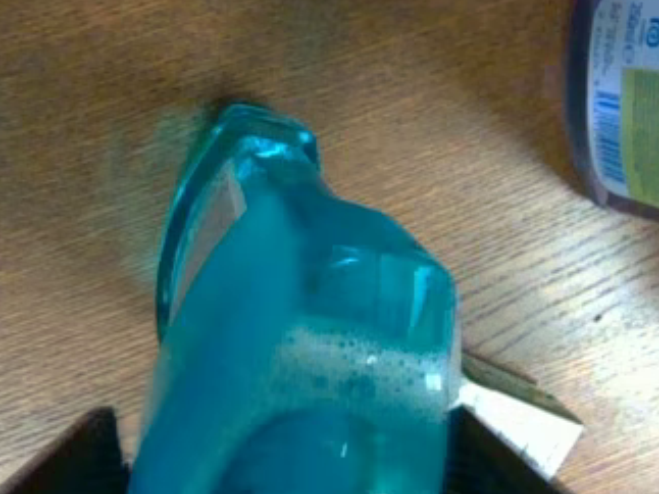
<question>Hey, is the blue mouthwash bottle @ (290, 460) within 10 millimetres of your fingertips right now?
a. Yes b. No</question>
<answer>b</answer>
